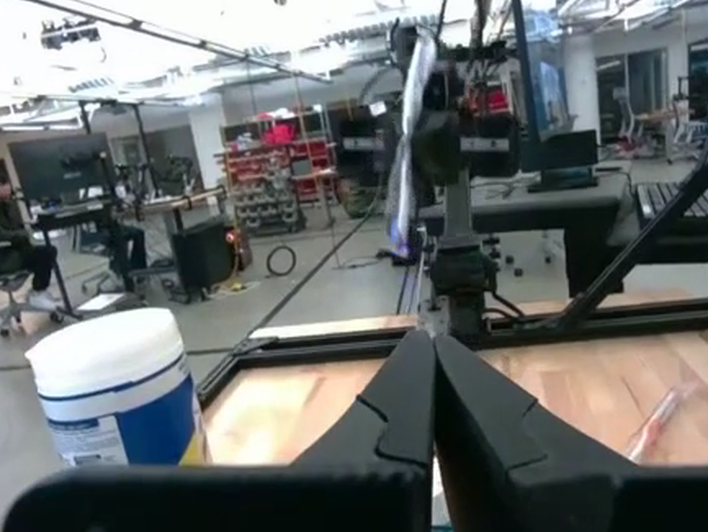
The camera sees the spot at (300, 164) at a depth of 538 centimeters.
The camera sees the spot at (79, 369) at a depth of 39 centimeters.
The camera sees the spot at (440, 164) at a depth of 52 centimeters.
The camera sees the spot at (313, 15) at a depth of 505 centimeters.
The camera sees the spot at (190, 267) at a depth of 429 centimeters.
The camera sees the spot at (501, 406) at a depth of 7 centimeters.
